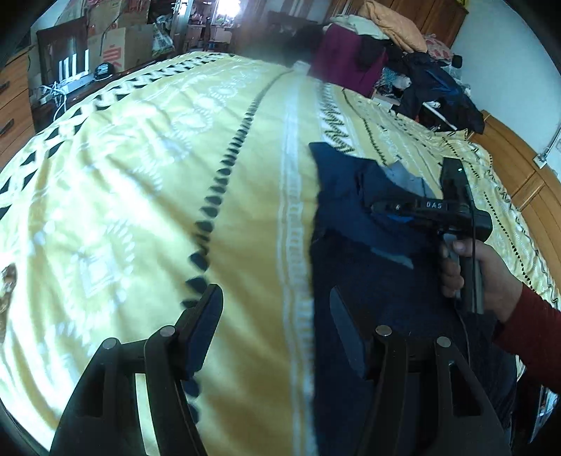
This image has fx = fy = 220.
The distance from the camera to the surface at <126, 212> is 6.8 inches.
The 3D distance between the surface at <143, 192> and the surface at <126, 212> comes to 1.2 inches.
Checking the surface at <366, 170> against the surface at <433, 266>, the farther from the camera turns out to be the surface at <366, 170>.
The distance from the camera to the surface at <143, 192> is 7.6 inches.
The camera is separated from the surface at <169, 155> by 9.4 inches.
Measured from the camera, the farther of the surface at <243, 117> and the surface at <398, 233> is the surface at <243, 117>.
